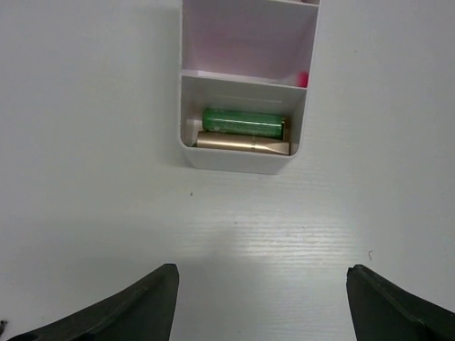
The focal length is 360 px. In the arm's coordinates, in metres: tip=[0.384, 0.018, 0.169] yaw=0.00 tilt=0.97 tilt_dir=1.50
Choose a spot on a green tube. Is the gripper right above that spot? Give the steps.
Green tube: at (217, 120)
Spot straight below the gripper: (243, 264)
Error right in the image ≈ -0.024 m
Error up in the image ≈ 0.122 m
Image right, in the arm's axes = (cos(yaw), sin(yaw)) = (cos(0.00), sin(0.00)) = (1.000, 0.000)
Image up, in the arm's axes = (-sin(yaw), cos(yaw)) = (0.000, 1.000)
Move = error right × image right + error up × image up = -0.024 × (1.000, 0.000) + 0.122 × (0.000, 1.000) = (-0.024, 0.122) m
Goal = tip + move = (0.384, 0.018) + (-0.024, 0.122) = (0.360, 0.140) m
Length of the move = √((-0.024)² + 0.122²) = 0.124 m
Lined up (within 0.02 m)? 0.124 ≥ 0.02, so no
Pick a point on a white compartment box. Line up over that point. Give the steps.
White compartment box: at (246, 49)
Spot straight below the gripper: (243, 264)
Error right in the image ≈ 0.001 m
Error up in the image ≈ 0.182 m
Image right, in the arm's axes = (cos(yaw), sin(yaw)) = (cos(0.00), sin(0.00)) = (1.000, 0.000)
Image up, in the arm's axes = (-sin(yaw), cos(yaw)) = (0.000, 1.000)
Move = error right × image right + error up × image up = 0.001 × (1.000, 0.000) + 0.182 × (0.000, 1.000) = (0.001, 0.182) m
Goal = tip + move = (0.384, 0.018) + (0.001, 0.182) = (0.385, 0.200) m
Length of the move = √(0.001² + 0.182²) = 0.182 m
Already lined up (within 0.02 m)? 0.182 ≥ 0.02, so no
